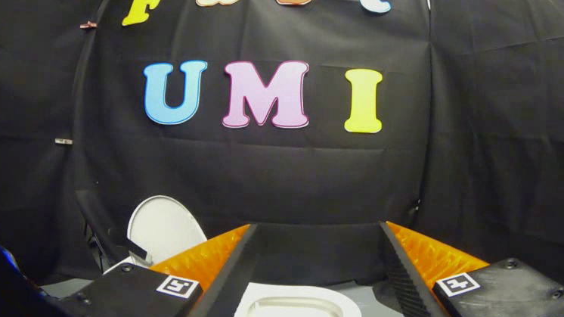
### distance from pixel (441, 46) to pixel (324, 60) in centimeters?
~58 cm

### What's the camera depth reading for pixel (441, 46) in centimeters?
~83 cm

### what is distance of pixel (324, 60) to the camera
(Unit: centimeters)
~96 cm

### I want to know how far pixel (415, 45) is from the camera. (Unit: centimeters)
~91 cm

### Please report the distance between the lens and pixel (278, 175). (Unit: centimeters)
~106 cm

